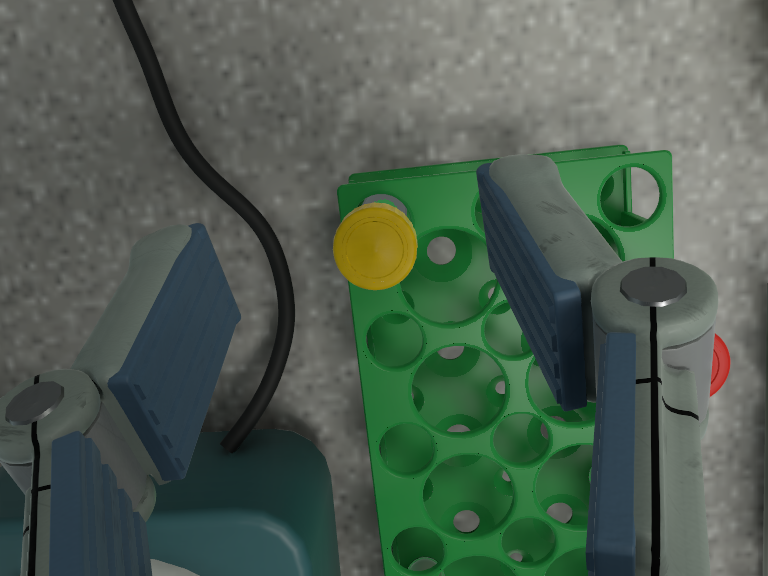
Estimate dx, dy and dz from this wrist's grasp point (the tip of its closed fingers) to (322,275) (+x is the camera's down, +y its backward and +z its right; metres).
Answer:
(-0.002, -0.133, -0.017)

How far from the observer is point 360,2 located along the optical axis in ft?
0.782

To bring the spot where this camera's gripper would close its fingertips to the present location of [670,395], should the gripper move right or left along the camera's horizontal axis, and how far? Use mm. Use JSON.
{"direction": "right", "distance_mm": 39}

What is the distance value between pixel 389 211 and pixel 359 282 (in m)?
0.018

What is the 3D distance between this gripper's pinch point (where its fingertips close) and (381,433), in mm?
109

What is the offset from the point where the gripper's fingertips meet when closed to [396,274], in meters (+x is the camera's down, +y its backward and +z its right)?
(-0.001, -0.042, 0.009)

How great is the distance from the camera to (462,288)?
0.255m

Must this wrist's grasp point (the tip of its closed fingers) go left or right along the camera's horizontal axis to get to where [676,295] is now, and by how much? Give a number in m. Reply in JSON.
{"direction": "right", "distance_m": 0.041}

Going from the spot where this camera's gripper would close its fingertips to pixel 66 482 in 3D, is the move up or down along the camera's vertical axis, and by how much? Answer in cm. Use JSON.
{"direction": "down", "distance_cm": 2.5}

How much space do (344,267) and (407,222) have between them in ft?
0.060

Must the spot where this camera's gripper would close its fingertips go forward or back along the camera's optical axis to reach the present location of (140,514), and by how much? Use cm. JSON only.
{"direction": "back", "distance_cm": 2.3}

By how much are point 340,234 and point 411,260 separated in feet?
0.058

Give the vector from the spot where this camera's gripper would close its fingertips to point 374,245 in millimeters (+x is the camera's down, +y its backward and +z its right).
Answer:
(-7, -41, 3)

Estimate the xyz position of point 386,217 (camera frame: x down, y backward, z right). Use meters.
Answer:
(-0.016, -0.166, 0.001)

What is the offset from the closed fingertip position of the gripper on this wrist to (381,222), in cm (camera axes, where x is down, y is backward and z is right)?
(-1.3, -3.9, 0.5)

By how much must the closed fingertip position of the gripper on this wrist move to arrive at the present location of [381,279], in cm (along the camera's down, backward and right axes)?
(0.0, -4.2, 0.5)

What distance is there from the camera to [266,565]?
0.686 feet

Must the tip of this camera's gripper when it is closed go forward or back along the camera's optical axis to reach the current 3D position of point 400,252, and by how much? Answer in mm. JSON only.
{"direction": "forward", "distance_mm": 41}

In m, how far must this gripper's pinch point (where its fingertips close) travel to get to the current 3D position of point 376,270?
0.042

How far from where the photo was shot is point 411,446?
0.270 metres
